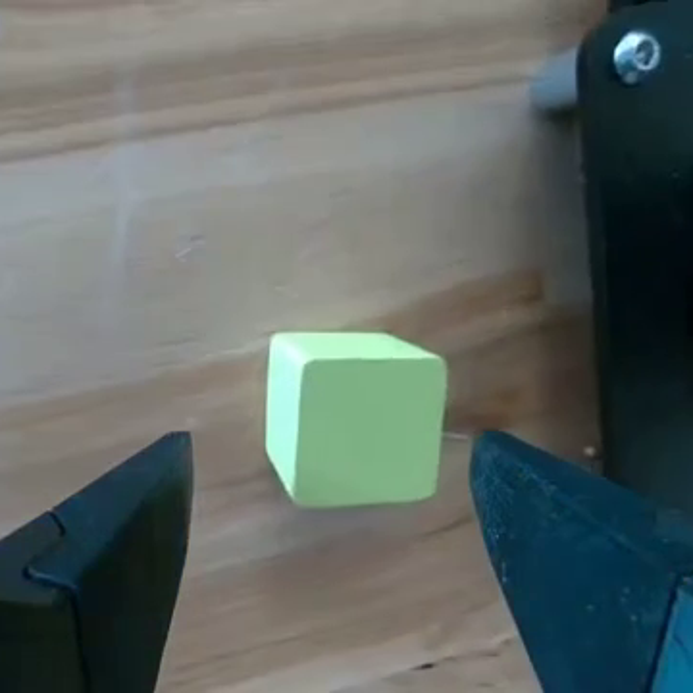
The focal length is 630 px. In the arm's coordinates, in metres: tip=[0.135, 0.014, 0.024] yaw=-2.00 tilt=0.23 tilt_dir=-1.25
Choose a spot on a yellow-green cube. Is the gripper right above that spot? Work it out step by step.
Yellow-green cube: pixel (355, 418)
Going straight down, the gripper lands at: (321, 432)
Error right in the image ≈ 0.007 m
Error up in the image ≈ 0.002 m
Image right, in the arm's axes = (cos(yaw), sin(yaw)) = (cos(-2.00), sin(-2.00)) = (-0.416, -0.909)
Image up, in the arm's axes = (-sin(yaw), cos(yaw)) = (0.909, -0.416)
Move = error right × image right + error up × image up = 0.007 × (-0.416, -0.909) + 0.002 × (0.909, -0.416) = (-0.001, -0.007) m
Goal = tip + move = (0.135, 0.014) + (-0.001, -0.007) = (0.134, 0.007) m
Distance to move = √((-0.001)² + (-0.007)²) = 0.007 m
Lined up (within 0.02 m)? 0.007 < 0.02, so yes
